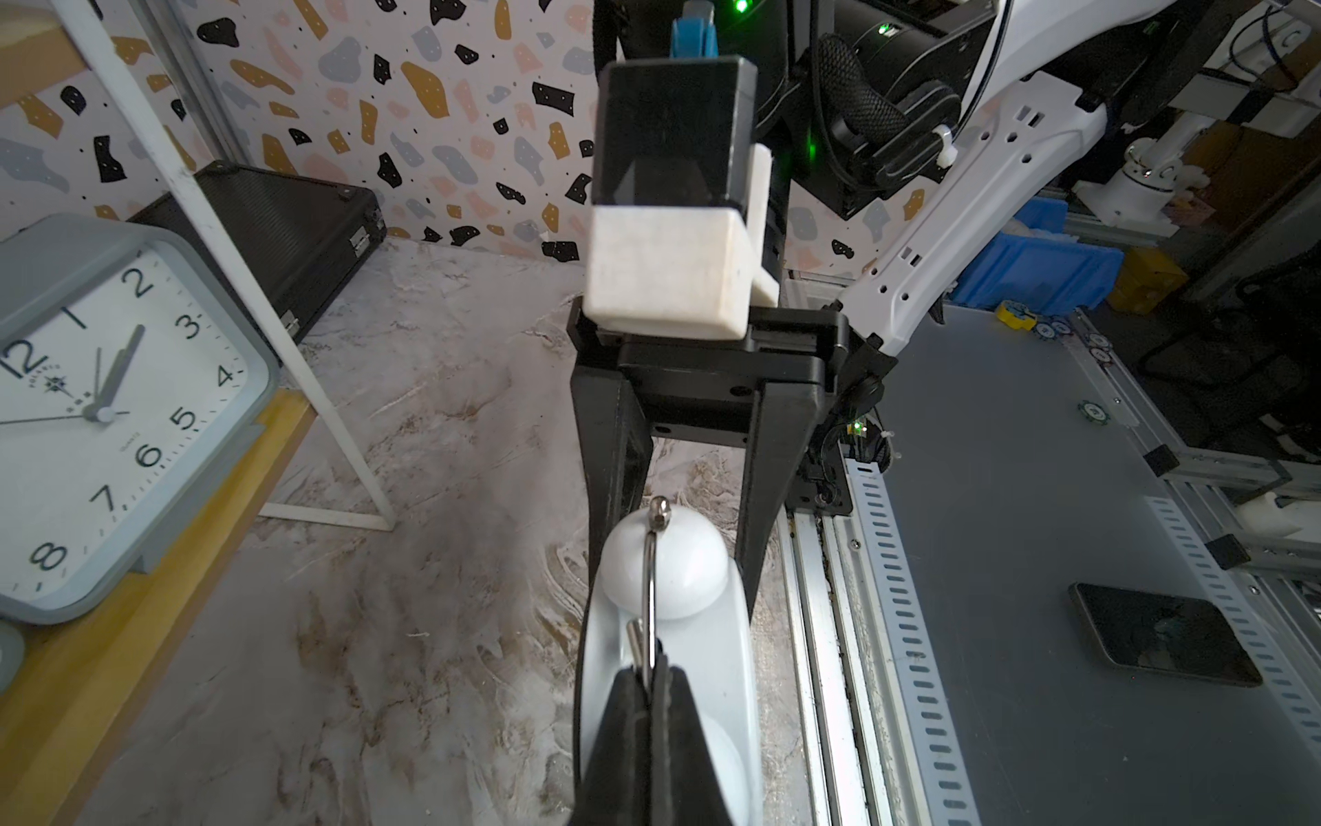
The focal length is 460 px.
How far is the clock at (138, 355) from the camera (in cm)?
19.3
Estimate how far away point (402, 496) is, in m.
0.42
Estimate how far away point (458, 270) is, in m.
0.62
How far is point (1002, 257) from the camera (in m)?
0.68
